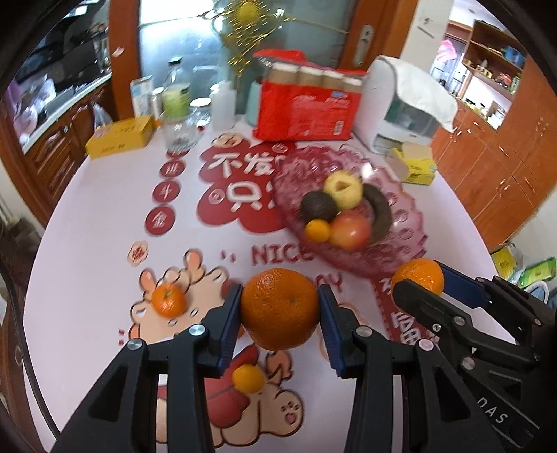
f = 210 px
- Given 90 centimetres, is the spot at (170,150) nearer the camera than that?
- Yep.
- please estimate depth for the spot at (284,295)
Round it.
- 10 centimetres.
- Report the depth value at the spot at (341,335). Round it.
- 8 centimetres.
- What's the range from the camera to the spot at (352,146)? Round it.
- 55 centimetres.
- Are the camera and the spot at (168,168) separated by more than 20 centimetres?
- Yep.
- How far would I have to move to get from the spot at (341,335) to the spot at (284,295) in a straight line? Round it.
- 3 centimetres.
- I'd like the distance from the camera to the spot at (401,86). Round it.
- 35 centimetres.
